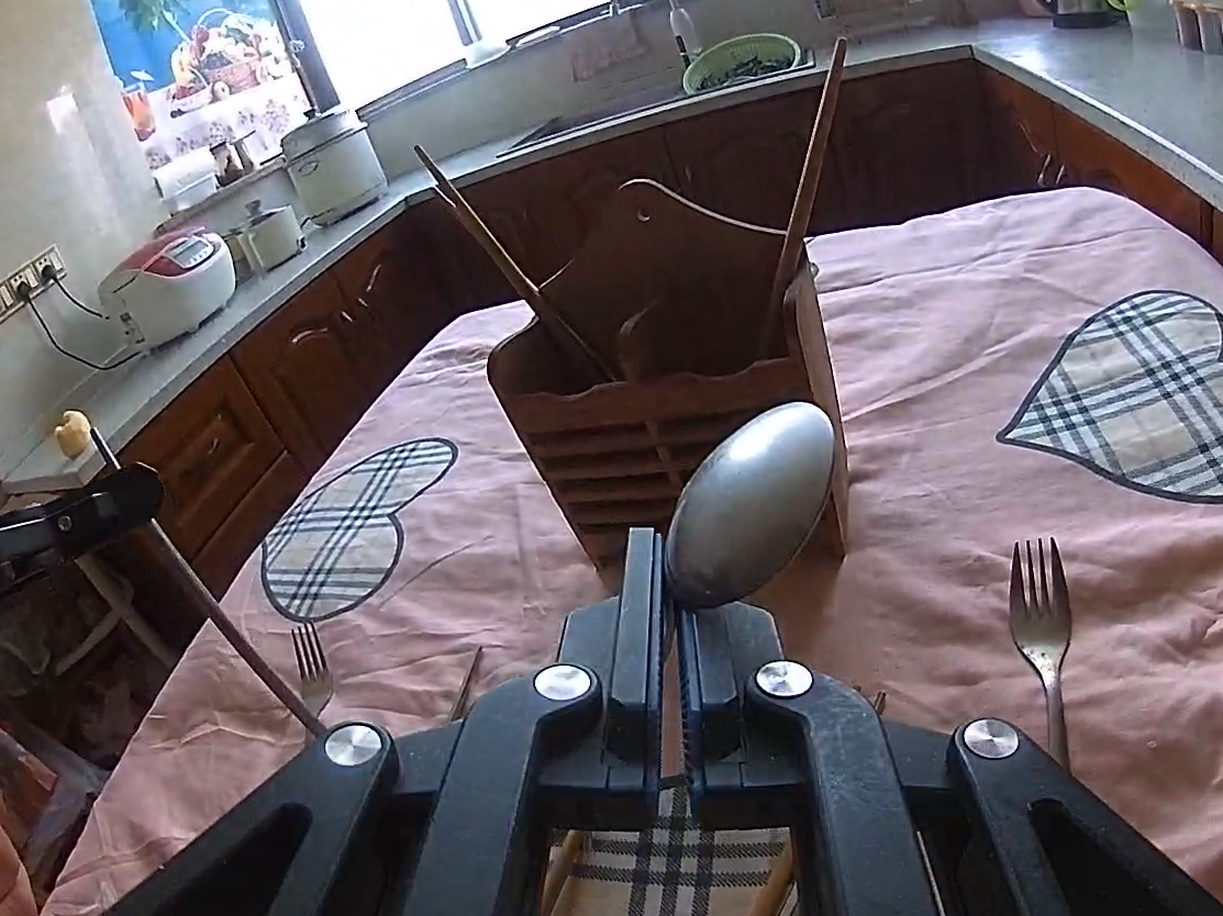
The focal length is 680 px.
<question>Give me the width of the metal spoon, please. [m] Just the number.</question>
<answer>0.020</answer>
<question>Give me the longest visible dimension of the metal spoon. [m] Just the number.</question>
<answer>0.038</answer>
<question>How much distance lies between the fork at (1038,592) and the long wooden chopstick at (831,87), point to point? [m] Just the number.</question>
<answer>0.238</answer>
